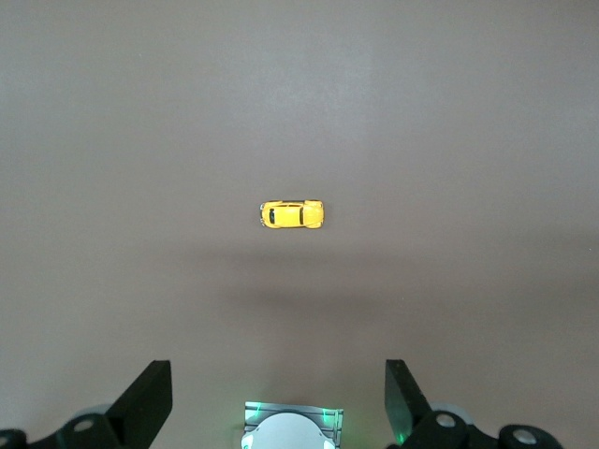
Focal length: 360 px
how long is the thing, the car located at (x=279, y=214)
(Unit: metres)
Answer: 0.106
